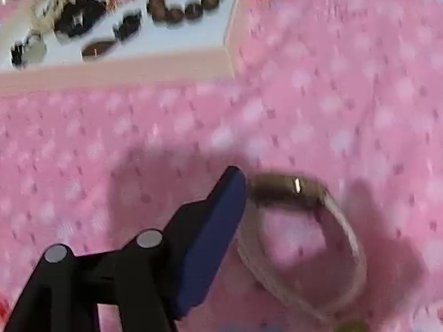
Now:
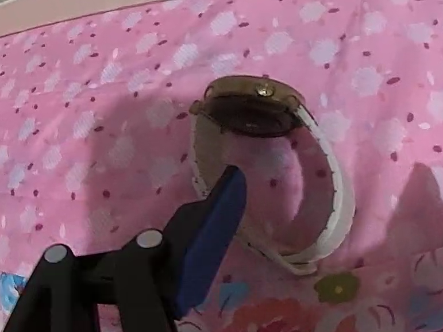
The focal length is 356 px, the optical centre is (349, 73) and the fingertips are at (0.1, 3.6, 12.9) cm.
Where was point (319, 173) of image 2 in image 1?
[339, 244]
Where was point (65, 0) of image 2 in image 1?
[101, 72]
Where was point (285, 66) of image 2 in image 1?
[309, 154]
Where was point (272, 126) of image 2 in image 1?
[300, 204]
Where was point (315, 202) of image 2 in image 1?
[335, 267]
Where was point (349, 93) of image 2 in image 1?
[362, 179]
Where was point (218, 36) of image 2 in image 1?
[249, 123]
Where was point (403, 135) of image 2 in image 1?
[406, 214]
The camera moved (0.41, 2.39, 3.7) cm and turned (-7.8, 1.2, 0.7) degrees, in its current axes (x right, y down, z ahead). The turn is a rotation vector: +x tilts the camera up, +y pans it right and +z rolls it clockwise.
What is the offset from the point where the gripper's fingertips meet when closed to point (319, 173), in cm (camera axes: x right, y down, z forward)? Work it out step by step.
Match in image 1: (339, 244)
Lens distortion: too large to triangulate
Estimated depth ≈ 14.3 cm
Right of the camera = (x - centre x) · depth / focal length = (319 - 349) · 14.3 / 356 = -1.2 cm
Down from the camera = (y - centre y) · depth / focal length = (173 - 73) · 14.3 / 356 = 4.0 cm
From the fingertips = (right, down, depth) - fingertips = (-1.2, 4.0, 14.3) - (0.1, 3.6, 12.9) = (-1.3, 0.4, 1.4) cm
Between the fingers? maybe
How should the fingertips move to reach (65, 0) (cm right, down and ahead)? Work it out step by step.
Match in image 1: (101, 72)
Lens distortion: too large to triangulate
Estimated depth ≈ 19.3 cm
Right of the camera ≈ -20.7 cm
Down from the camera ≈ -5.3 cm
From the fingertips = (right, down, depth) - fingertips = (-20.7, -5.3, 19.3) - (0.1, 3.6, 12.9) = (-20.8, -8.9, 6.4) cm
Between the fingers? no
